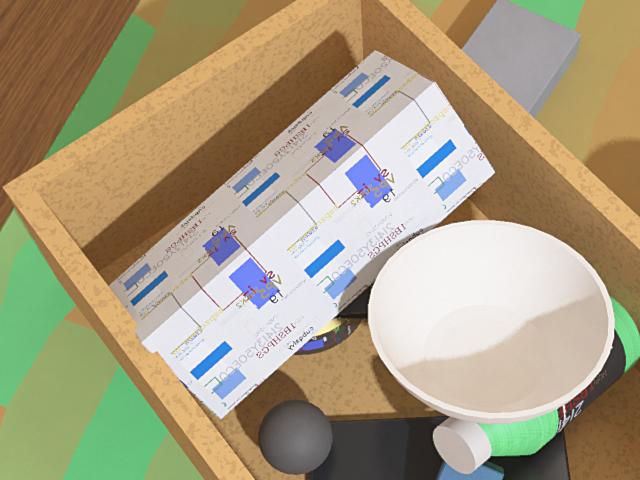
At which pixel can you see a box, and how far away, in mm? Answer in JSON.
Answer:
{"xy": [301, 230], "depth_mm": 602}

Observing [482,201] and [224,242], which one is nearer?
[224,242]

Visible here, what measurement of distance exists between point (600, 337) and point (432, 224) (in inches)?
4.36

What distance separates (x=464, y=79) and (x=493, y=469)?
222 mm

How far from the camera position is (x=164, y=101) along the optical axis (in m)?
0.669

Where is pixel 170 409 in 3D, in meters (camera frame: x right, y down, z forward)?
(-0.075, 0.086, 0.579)

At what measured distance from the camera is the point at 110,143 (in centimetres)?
65.9

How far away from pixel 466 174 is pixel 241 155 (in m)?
0.186

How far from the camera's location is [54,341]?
2.404 feet

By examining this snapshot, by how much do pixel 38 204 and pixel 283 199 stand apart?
142mm

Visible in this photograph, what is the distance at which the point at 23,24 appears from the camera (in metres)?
1.778

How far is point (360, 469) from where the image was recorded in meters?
0.670

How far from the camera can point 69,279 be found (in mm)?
630

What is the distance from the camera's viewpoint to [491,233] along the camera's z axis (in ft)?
2.070

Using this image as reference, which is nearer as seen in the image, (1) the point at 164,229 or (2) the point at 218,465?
(2) the point at 218,465

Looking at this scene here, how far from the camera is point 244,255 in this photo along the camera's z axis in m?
0.594

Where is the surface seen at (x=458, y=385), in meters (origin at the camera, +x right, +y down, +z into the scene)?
(0.073, 0.077, 0.608)

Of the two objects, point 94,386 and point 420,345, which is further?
point 94,386
